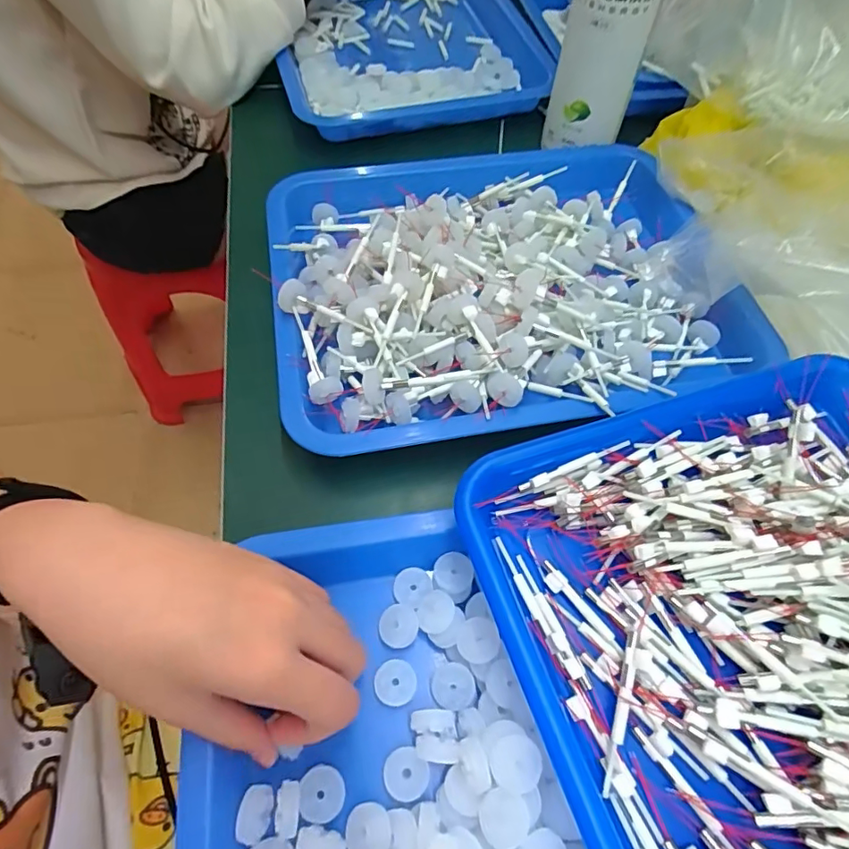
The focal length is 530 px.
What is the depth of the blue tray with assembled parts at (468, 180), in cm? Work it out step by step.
Edge pixels: (277, 395), (786, 349)
Actual size ≈ 36.7 cm
Size in the image = sqrt((786 - 277)^2 + (395 - 349)^2) = 511 px
Distance from the camera = focal length * actual size / size in the image = 530 * 36.7 / 511 = 38.1 cm
